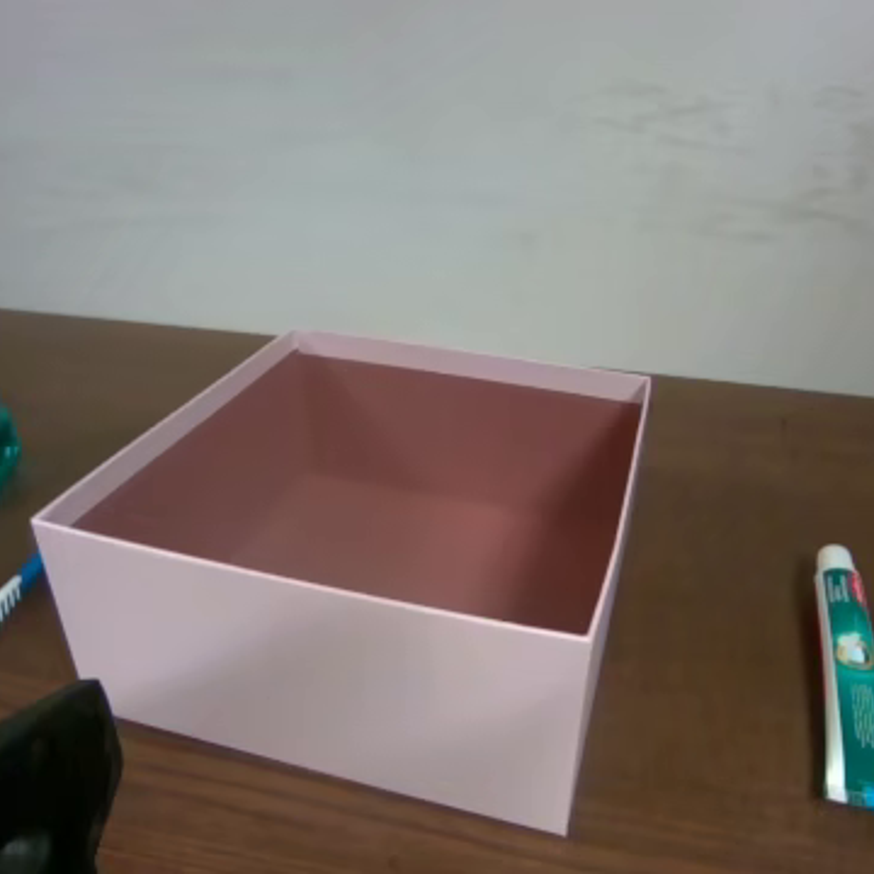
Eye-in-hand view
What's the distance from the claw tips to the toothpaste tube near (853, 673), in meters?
0.276
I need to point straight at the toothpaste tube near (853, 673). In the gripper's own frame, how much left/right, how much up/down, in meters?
0.145 right, 0.151 down
